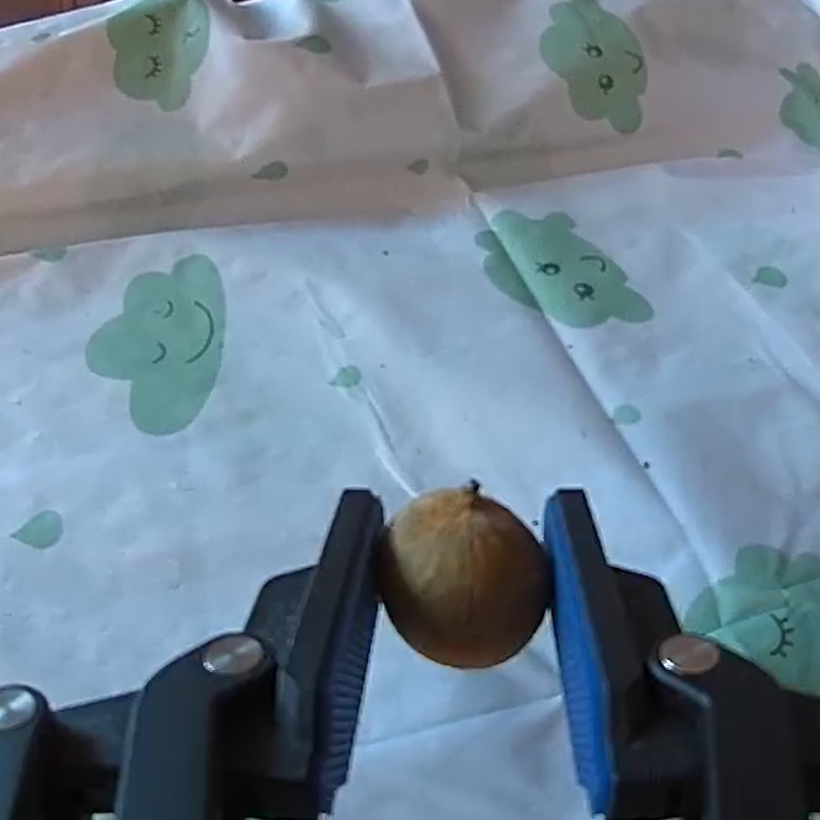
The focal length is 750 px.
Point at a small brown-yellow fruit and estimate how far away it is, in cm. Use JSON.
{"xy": [459, 571], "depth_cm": 10.2}
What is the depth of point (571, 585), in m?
0.09
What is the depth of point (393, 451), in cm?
18.2
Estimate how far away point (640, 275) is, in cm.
24.2
